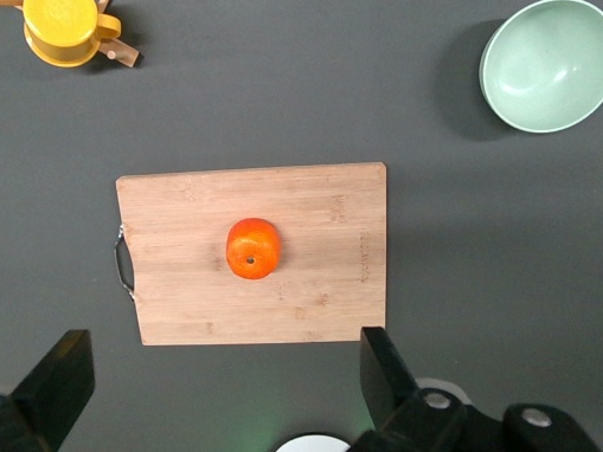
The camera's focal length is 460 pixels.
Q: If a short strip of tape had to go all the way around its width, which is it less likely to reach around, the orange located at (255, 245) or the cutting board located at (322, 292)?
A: the cutting board
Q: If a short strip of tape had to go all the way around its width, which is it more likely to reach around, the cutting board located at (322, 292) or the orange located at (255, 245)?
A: the orange
